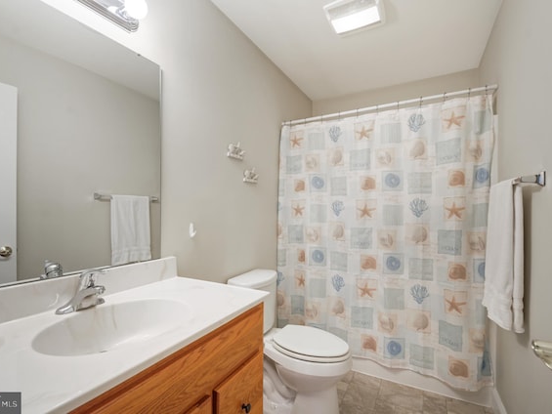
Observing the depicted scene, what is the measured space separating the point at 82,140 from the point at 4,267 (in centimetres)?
48

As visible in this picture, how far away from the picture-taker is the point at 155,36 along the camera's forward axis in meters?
1.20

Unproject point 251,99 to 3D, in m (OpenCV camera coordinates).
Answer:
(-0.18, -0.79, 1.90)

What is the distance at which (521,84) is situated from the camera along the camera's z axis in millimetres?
1251

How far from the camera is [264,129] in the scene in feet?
6.73

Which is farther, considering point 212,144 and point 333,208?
point 333,208

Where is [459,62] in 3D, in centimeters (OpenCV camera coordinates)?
(151, -119, 220)

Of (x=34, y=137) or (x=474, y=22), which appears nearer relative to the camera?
(x=34, y=137)

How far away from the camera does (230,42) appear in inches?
66.2

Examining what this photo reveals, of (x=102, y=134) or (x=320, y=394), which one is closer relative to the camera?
(x=102, y=134)

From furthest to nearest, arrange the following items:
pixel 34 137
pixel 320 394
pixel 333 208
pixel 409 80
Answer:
1. pixel 409 80
2. pixel 333 208
3. pixel 320 394
4. pixel 34 137

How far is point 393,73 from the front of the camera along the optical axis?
235 centimetres

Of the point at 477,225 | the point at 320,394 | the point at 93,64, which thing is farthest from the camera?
the point at 477,225

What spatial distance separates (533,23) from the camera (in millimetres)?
1105

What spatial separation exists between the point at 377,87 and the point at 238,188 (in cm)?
186

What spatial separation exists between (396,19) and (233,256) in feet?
6.05

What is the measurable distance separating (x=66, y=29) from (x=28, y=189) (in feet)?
1.94

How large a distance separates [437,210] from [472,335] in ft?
2.61

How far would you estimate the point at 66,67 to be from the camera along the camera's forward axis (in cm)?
90

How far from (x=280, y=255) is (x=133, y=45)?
1729 mm

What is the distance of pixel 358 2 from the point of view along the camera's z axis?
1.53 m

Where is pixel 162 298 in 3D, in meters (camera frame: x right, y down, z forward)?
(-0.43, 0.34, 0.96)

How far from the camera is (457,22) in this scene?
5.67 ft
